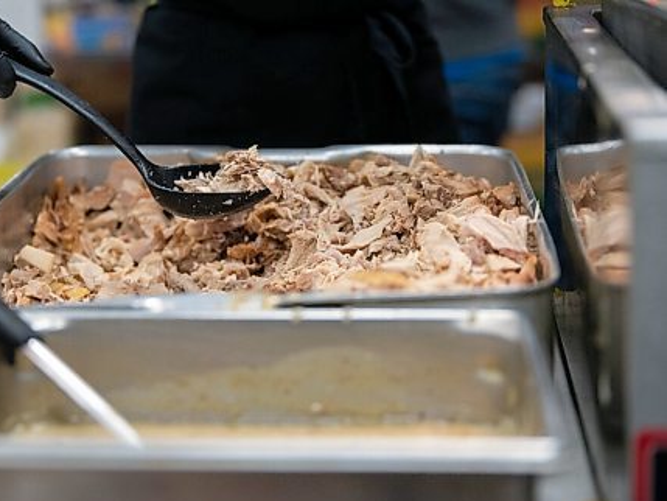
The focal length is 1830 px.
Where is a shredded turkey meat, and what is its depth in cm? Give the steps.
Location: (283, 234)
Endpoints: (17, 257), (530, 224)
Size in pixels = sqrt((530 - 17)^2 + (257 - 224)^2) = 514 px
Physical size: about 47.2 cm
Distance = focal length * physical size / size in pixels = 1830 * 47.2 / 514 = 168.0 cm
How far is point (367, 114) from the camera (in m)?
2.213
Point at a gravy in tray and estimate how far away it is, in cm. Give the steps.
Location: (305, 399)
Endpoints: (11, 417), (515, 389)
Size in pixels = sqrt((515 - 11)^2 + (417 - 389)^2) = 505 px
Physical size: about 38.1 cm
Distance = focal length * physical size / size in pixels = 1830 * 38.1 / 505 = 138.1 cm
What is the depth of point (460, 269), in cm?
146.8
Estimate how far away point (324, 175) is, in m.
1.790
